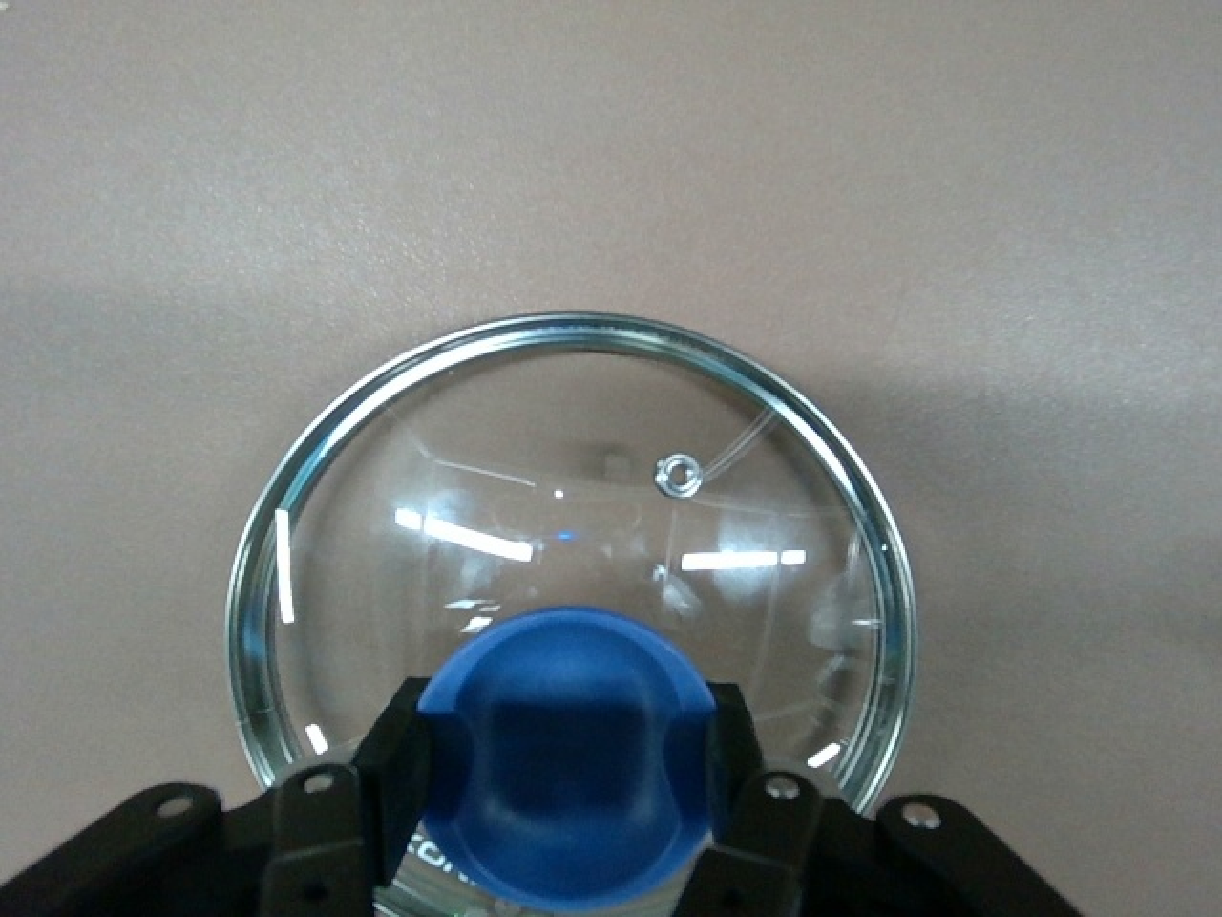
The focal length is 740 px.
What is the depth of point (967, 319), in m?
0.189
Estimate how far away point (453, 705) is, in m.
0.146
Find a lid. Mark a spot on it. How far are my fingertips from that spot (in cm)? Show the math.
Where the fingertips would meet: pixel (570, 746), depth: about 16.4 cm
Lid: pixel (531, 463), depth: about 19.5 cm
Forward = object depth - fingertip depth = 19.5 - 16.4 = 3.1 cm
Right of the fingertips: about -1.2 cm
Down from the fingertips: about -6.3 cm
Straight-line distance = sqrt(forward^2 + right^2 + down^2) = sqrt(3.1^2 + (-1.2)^2 + (-6.3)^2) = 7.1 cm
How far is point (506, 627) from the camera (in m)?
0.148
